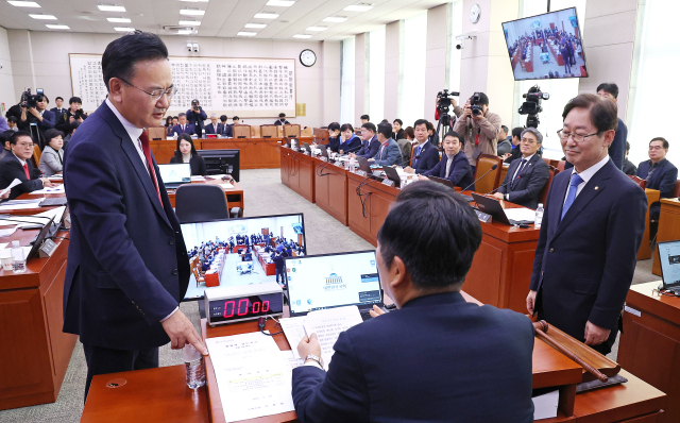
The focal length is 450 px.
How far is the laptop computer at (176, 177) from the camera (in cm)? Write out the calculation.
Edge pixels: (160, 174), (191, 174)
Real size: about 31.6 cm
Size in pixels = 191 - 160 = 31 px
Depth = focal length * real size / size in pixels = 450 * 31.6 / 31 = 458.7 cm
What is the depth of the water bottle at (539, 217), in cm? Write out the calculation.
Edge pixels: (540, 202), (536, 229)
Real size: about 18.4 cm
Size in pixels = sqrt((540 - 536)^2 + (229 - 202)^2) = 27 px
Depth = focal length * real size / size in pixels = 450 * 18.4 / 27 = 306.7 cm
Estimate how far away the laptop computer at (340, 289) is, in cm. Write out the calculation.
Edge pixels: (286, 288), (382, 288)
Real size: about 35.8 cm
Size in pixels = 382 - 286 = 96 px
Depth = focal length * real size / size in pixels = 450 * 35.8 / 96 = 167.8 cm
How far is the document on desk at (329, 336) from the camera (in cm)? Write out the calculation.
Edge pixels: (306, 316), (330, 362)
Real size: about 17.3 cm
Size in pixels = sqrt((330 - 306)^2 + (362 - 316)^2) = 52 px
Depth = focal length * real size / size in pixels = 450 * 17.3 / 52 = 149.7 cm
